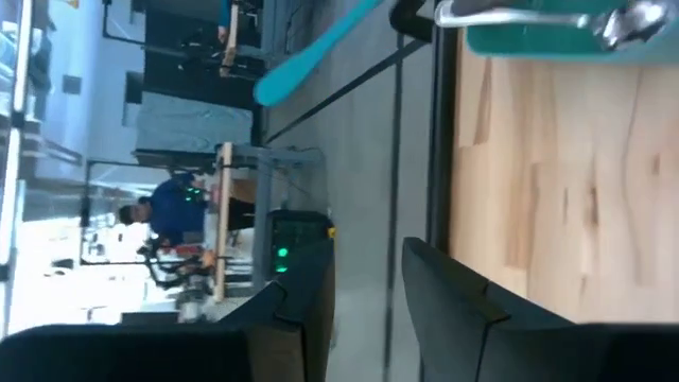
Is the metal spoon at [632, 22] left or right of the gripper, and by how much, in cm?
16.6cm to the right
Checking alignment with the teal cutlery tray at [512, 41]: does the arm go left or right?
right
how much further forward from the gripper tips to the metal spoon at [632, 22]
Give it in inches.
5.2in
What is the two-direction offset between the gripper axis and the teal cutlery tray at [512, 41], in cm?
12.9cm to the right, then 7.8cm up
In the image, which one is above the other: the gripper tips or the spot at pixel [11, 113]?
the spot at pixel [11, 113]
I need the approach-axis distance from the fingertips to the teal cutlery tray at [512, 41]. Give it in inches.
8.2in
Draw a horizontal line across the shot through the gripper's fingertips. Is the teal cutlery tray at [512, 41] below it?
no
